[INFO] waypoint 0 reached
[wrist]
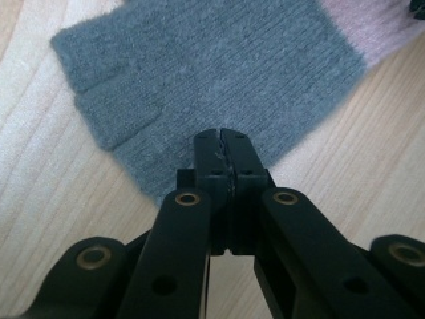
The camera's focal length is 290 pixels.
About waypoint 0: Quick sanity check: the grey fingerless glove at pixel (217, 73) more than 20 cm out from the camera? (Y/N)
N
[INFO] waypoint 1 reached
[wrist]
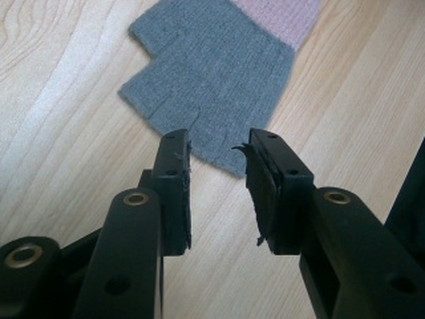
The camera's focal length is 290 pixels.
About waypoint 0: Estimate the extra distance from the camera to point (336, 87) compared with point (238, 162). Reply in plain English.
3.7 cm farther.
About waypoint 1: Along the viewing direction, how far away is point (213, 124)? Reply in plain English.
It's about 18.6 cm away.
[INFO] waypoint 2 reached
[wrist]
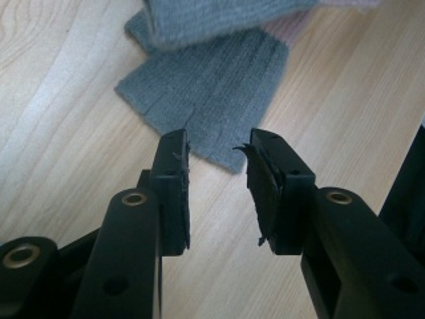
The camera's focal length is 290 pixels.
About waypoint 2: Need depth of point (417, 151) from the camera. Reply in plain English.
The camera is 25.2 cm from point (417, 151).
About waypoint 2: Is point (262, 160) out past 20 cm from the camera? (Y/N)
N
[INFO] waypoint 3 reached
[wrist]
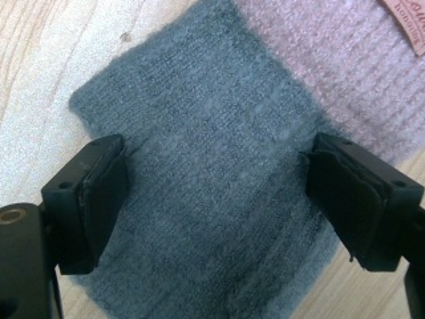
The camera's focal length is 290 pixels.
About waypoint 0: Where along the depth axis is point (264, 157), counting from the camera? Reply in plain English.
12.1 cm.
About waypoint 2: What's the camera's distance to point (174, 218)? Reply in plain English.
It's roughly 8.3 cm from the lens.
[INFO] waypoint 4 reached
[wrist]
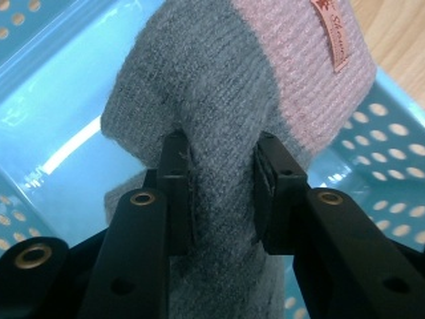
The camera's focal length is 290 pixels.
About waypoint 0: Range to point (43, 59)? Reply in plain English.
Somewhere near 11.0 cm.
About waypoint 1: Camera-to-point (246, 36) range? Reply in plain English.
Its depth is about 19.8 cm.
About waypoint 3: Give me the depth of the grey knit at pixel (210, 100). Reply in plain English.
The grey knit at pixel (210, 100) sits about 9.5 cm away.
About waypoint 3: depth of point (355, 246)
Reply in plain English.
7.5 cm or so.
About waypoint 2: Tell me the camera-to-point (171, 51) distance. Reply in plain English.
Close to 18.7 cm.
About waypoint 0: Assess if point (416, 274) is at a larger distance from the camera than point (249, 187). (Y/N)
N
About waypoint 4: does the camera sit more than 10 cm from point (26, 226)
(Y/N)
Y
